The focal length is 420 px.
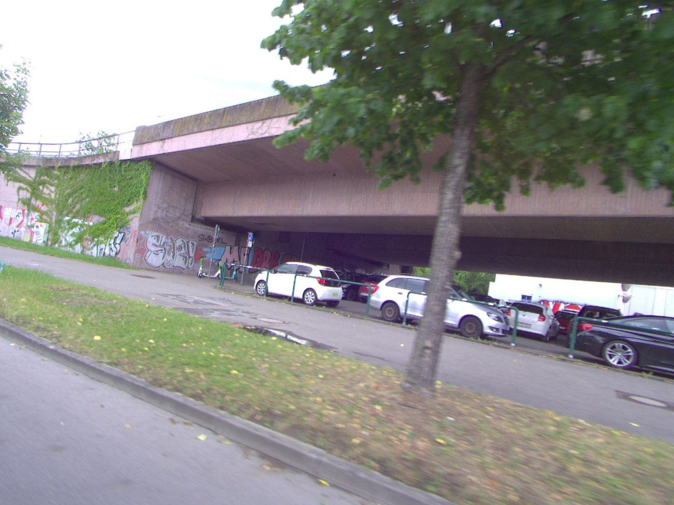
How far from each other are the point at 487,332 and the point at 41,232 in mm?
27859

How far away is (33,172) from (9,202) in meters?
2.77

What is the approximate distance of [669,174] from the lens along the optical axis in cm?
353

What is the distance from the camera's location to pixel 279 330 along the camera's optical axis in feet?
28.1

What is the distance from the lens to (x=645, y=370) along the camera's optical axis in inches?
422

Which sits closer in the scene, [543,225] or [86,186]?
[543,225]

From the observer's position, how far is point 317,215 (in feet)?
63.9

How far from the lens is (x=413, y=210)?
16811 mm

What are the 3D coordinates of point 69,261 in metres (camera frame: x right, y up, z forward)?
(-12.76, -0.44, 19.44)

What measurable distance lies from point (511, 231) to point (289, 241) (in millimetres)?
17349

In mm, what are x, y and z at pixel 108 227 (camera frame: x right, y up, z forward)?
(-12749, 1315, 22821)

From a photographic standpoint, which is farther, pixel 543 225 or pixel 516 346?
pixel 543 225

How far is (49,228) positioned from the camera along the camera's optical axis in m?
26.5

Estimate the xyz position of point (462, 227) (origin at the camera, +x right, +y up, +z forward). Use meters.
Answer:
(1.27, 0.24, 4.29)

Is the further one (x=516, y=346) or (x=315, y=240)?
(x=315, y=240)

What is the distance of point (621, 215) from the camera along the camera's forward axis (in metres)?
13.2

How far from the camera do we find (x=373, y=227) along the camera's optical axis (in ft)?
66.8

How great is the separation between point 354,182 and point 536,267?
16.5 metres

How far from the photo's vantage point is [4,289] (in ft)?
24.6

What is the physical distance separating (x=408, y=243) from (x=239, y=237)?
11.8 metres

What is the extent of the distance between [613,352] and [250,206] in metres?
17.2

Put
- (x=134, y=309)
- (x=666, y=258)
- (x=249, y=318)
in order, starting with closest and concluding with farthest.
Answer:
1. (x=134, y=309)
2. (x=249, y=318)
3. (x=666, y=258)

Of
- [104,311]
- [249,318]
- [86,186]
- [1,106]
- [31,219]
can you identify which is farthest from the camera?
[31,219]
